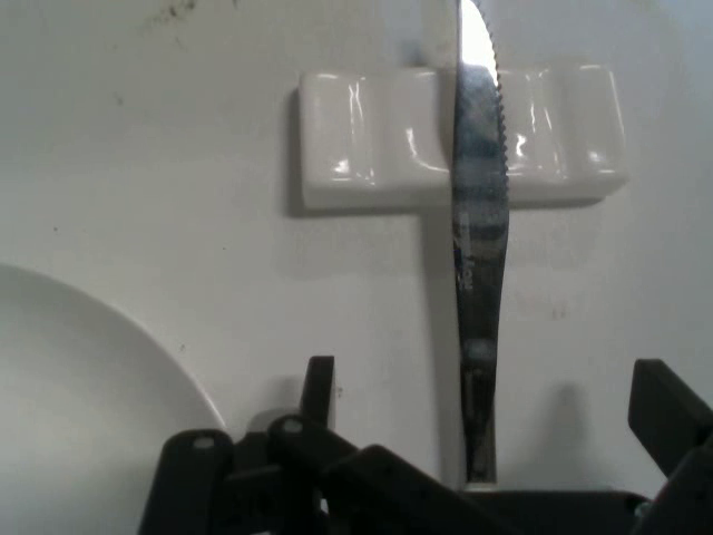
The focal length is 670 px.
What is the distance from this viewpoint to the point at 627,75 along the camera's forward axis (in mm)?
239

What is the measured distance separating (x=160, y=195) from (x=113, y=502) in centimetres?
9.4

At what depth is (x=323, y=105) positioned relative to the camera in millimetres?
210

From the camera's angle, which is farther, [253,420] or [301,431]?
[253,420]

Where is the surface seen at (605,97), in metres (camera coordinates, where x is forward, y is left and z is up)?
(0.217, -0.079, 0.054)

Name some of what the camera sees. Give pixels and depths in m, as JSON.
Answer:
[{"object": "knife", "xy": [477, 256], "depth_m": 0.212}]

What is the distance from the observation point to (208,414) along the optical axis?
7.36 inches

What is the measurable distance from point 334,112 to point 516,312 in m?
0.088

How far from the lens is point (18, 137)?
21.8 centimetres

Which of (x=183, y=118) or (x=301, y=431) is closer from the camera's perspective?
(x=301, y=431)

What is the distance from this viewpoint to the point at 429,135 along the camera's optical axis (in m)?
0.210

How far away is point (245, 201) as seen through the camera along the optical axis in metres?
0.220

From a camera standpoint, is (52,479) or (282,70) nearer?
(52,479)

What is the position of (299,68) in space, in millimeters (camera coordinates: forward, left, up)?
(229, 20, 67)

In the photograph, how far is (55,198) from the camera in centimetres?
21.6

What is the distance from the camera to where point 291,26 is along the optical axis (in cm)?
23.1

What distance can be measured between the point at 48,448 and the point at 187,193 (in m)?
0.087

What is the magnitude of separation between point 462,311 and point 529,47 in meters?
0.098
